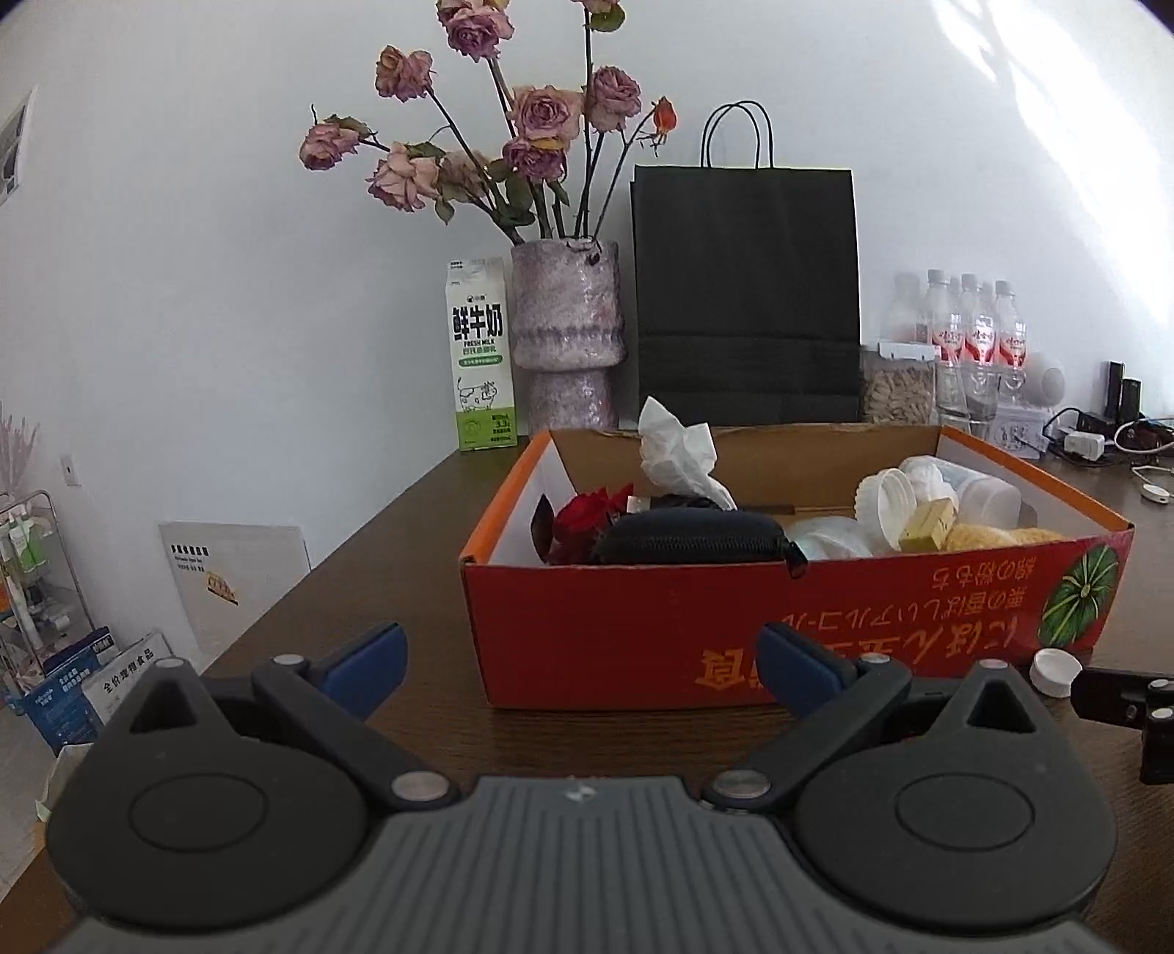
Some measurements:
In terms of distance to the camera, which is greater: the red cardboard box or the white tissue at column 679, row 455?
The white tissue.

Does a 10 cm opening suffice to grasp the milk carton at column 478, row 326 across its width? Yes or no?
Yes.

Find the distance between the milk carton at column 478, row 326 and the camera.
About 61.4 cm.

